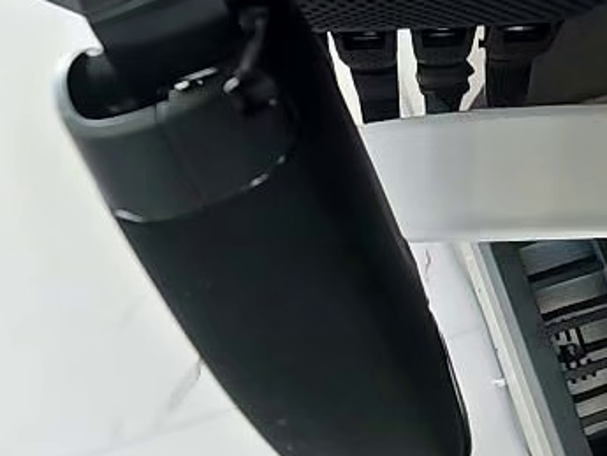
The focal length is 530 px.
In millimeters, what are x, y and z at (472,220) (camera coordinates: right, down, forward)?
(43, -2, 131)

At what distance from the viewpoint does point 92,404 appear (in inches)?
20.79

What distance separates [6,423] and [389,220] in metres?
0.564

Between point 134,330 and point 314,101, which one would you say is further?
point 134,330

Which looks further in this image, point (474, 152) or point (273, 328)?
point (474, 152)

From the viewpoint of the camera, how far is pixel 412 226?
0.448 feet

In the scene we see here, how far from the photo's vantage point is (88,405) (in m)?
0.528

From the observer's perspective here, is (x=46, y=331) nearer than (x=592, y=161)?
No

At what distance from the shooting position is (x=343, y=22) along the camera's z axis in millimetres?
84

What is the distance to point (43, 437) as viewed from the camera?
1.736ft

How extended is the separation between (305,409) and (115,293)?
49.1cm

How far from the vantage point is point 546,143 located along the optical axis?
0.405 ft

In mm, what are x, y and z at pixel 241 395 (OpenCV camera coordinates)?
(-8, 23, 79)

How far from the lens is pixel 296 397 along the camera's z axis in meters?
0.077

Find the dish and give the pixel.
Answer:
[562, 169]

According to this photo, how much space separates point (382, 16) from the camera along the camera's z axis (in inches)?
3.24

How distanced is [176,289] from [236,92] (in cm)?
2.6

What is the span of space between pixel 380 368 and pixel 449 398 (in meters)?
0.016
